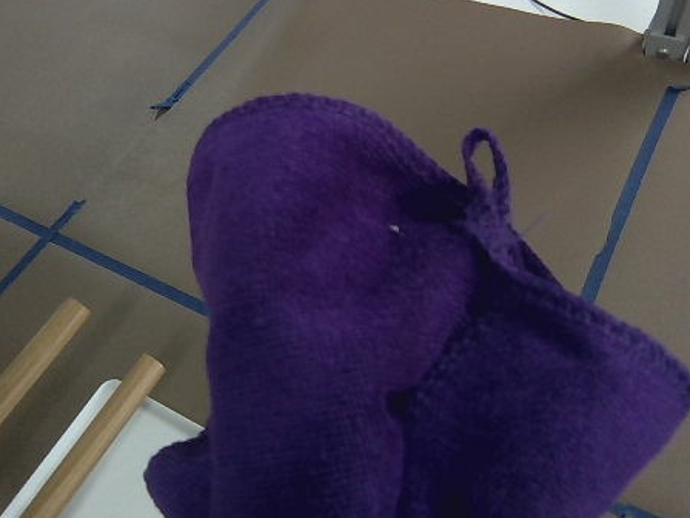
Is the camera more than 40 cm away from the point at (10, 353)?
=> Yes
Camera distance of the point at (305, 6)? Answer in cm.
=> From where the picture was taken, the point at (305, 6) is about 71.6 cm away.
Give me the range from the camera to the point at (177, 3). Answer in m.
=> Measured from the camera, the point at (177, 3) is 0.746 m away.
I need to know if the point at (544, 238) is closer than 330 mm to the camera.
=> No
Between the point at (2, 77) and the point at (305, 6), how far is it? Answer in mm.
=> From the point at (305, 6) to the point at (2, 77) it is 322 mm.
